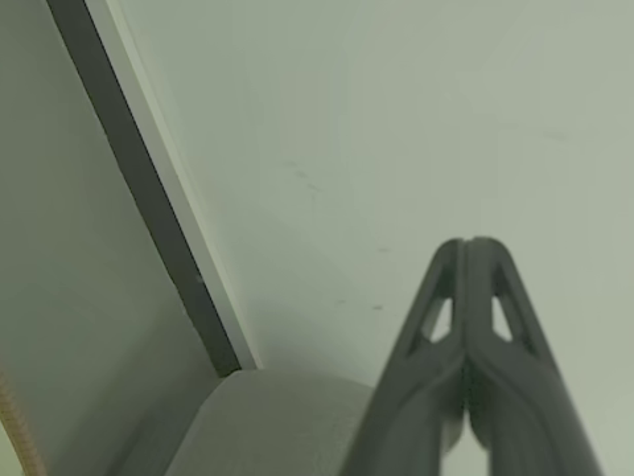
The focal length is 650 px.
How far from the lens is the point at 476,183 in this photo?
0.65m

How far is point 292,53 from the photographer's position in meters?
0.63

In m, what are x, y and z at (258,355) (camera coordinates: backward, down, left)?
(-0.872, 0.154, 0.071)

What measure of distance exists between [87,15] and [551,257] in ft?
1.72

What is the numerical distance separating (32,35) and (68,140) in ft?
0.34

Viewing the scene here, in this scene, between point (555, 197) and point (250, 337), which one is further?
point (250, 337)

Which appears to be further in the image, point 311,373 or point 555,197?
point 311,373

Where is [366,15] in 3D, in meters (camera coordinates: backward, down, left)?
(-0.591, -0.205, -0.047)

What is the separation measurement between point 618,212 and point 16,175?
0.59 meters

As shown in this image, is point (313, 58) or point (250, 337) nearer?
point (313, 58)

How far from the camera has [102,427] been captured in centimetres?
73.4

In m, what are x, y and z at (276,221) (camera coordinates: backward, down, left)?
(-0.744, -0.018, 0.041)

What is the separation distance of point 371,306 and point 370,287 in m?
0.03

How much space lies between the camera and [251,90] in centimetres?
66.5

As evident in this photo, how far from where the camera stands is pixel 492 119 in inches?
24.02

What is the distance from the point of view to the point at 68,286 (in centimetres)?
70.3

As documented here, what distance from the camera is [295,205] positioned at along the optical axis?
2.389 ft

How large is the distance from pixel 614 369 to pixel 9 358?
64.8 centimetres

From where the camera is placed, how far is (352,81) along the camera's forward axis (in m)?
0.63

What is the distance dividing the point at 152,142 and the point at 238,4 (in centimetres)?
18.1

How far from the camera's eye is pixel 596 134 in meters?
0.59
